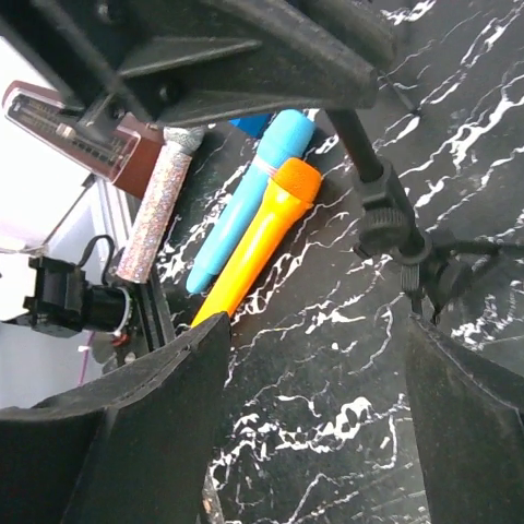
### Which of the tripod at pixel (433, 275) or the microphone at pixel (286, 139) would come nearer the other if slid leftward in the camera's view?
the tripod

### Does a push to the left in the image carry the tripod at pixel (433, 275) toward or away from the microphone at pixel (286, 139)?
toward

